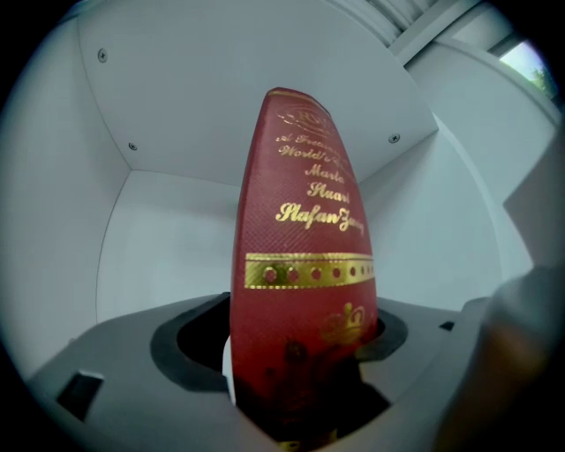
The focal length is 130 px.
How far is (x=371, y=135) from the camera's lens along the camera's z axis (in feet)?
0.38

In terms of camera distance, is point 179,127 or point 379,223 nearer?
point 179,127

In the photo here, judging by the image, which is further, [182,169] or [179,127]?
[182,169]

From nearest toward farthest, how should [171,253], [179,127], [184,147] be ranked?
[179,127], [184,147], [171,253]

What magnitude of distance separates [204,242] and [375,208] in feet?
0.81

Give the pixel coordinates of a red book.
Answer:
[300,274]

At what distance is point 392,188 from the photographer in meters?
0.15

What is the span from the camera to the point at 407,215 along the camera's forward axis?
0.13m

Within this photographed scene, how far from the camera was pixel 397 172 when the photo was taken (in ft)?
0.45

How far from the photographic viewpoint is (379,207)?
0.17 meters

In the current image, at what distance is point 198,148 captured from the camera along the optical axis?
13.0 cm

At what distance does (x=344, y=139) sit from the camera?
0.12 meters

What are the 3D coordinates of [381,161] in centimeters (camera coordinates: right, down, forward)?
(13.3, -8.8, 14.6)

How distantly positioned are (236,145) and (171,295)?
0.20 m

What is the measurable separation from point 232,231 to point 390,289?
0.748ft

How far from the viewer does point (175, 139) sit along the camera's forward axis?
11.2cm

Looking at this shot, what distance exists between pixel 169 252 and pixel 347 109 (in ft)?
0.86

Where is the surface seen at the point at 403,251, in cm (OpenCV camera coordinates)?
(14.4, 3.1, 12.6)
